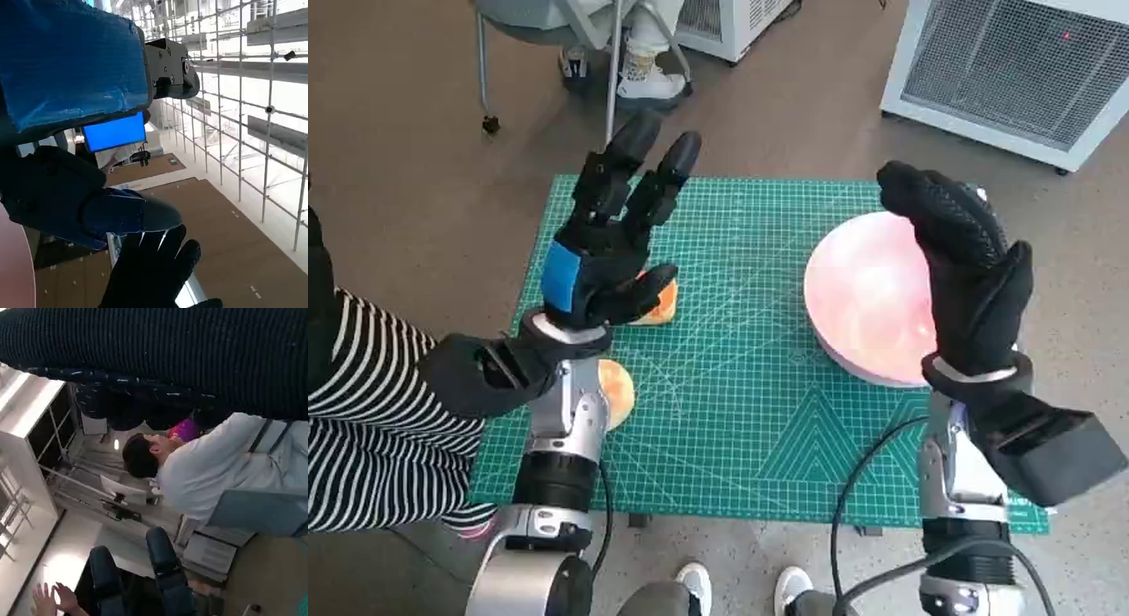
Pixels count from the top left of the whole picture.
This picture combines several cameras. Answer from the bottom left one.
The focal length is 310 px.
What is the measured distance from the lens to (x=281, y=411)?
0.070m

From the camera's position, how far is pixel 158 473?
1.179 m

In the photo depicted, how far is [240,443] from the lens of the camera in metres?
1.001

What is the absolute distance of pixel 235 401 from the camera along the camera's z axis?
0.072m
